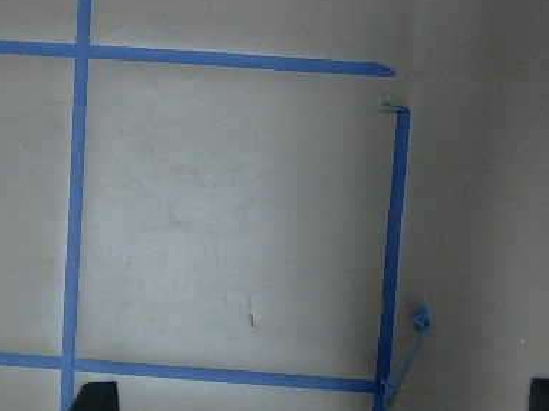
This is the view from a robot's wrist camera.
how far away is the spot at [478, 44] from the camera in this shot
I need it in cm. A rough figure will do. 48 cm, roughly.
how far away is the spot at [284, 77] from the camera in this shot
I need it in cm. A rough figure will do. 49 cm, roughly.
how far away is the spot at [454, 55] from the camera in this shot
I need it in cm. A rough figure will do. 48 cm, roughly.
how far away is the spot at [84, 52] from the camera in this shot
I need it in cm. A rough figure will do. 49 cm, roughly.
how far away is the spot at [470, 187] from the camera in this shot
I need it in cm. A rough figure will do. 50 cm, roughly.
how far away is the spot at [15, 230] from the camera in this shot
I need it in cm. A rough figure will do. 52 cm, roughly.
